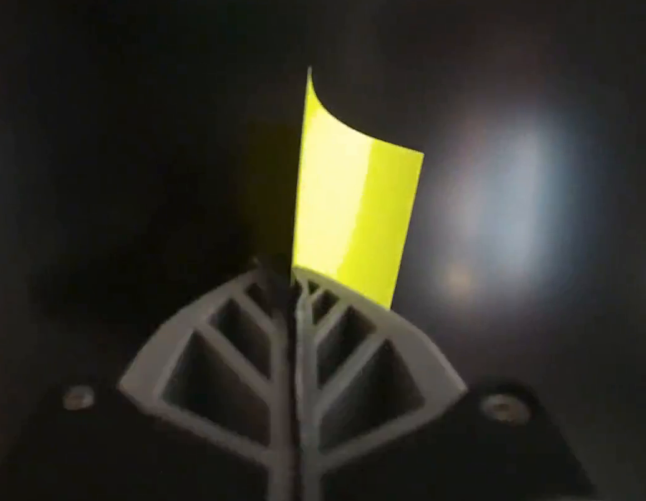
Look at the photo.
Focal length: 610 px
what is distance of the spot at (154,116) to the camera
[1] 15.0cm
[2] 30.0cm
[1]
Of the two, the spot at (460,443) and the spot at (402,85), which is closest to the camera?
[1] the spot at (460,443)
[2] the spot at (402,85)
[1]
Depth estimate for the spot at (570,85), please.
[1] 11.9cm
[2] 8.1cm
[3] 17.5cm
[4] 5.5cm
[3]
